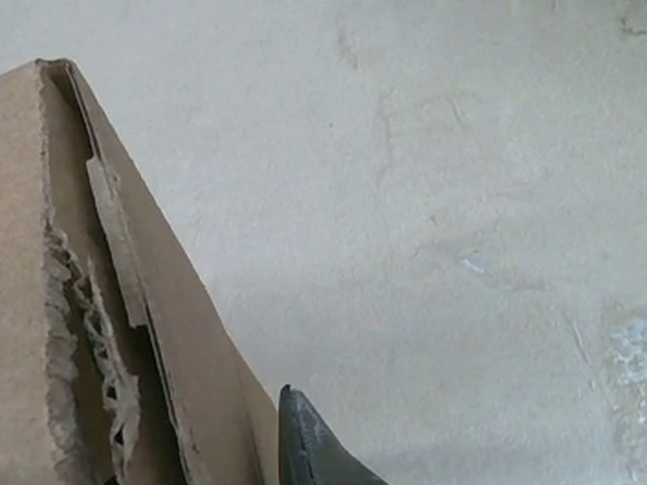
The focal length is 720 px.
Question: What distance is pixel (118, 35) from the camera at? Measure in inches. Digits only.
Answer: 13.8

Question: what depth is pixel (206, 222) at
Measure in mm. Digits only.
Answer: 288

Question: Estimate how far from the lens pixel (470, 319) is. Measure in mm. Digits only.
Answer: 251

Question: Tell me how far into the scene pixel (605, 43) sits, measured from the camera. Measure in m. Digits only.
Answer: 0.299

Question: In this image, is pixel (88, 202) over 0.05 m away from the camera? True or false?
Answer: True.

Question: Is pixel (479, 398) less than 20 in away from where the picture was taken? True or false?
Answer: True.

